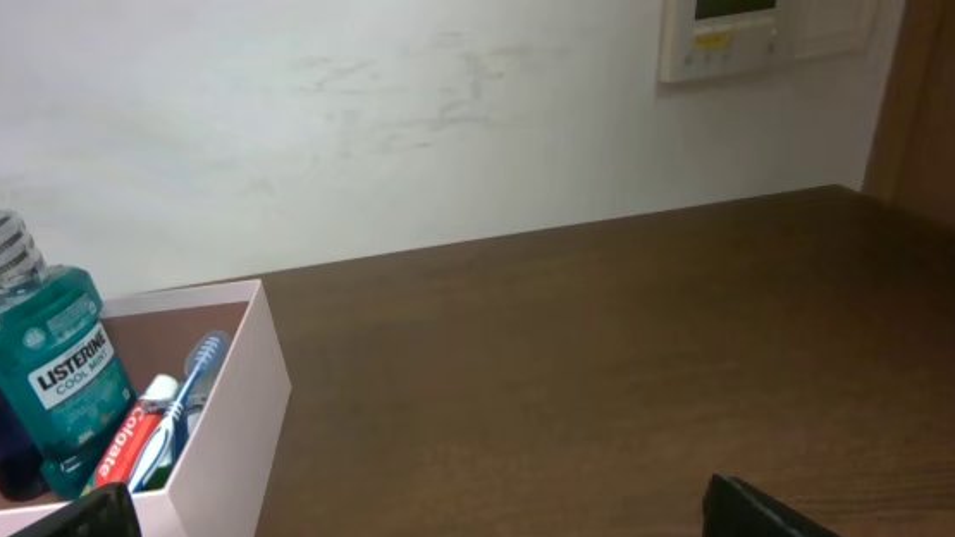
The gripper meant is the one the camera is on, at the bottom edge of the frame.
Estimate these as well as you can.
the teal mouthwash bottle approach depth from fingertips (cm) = 19.3
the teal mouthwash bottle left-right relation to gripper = left
